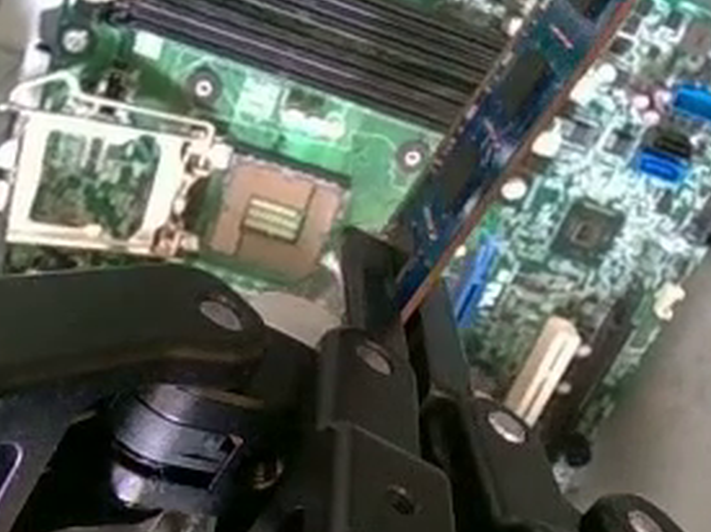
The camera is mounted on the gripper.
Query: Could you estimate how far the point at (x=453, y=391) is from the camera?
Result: 5.3 inches
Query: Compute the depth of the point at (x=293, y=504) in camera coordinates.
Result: 3.7 inches
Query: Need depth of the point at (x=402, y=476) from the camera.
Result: 3.8 inches
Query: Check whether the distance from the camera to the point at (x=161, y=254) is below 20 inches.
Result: yes
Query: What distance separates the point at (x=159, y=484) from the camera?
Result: 4.4 inches
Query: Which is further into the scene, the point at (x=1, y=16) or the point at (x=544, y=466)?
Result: the point at (x=1, y=16)
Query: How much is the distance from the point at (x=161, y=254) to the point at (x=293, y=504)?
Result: 10.9 inches
